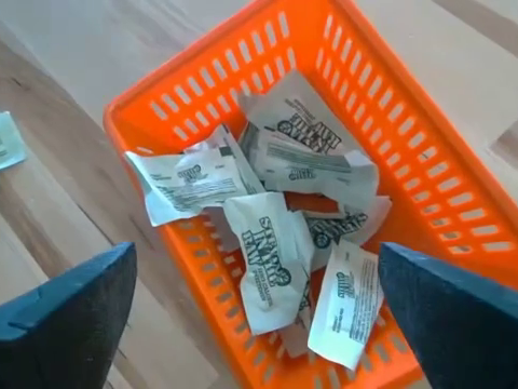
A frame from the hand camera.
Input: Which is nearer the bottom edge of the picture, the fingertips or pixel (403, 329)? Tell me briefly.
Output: Pixel (403, 329) is nearer the bottom of the picture than the fingertips.
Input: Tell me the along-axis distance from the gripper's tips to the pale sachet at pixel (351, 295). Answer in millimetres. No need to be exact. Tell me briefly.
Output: Approximately 29 mm.
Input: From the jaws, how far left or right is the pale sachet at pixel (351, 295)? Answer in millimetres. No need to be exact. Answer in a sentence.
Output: My estimate is 42 mm to the right.
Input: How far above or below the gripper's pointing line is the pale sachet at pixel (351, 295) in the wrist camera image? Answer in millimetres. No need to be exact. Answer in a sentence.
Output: Nudge it 36 mm down.
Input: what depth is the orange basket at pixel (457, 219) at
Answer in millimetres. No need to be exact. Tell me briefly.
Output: 144 mm, roughly.
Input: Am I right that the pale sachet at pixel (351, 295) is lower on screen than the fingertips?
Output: Yes.
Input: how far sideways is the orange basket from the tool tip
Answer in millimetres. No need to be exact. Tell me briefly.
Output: 84 mm to the right or so.
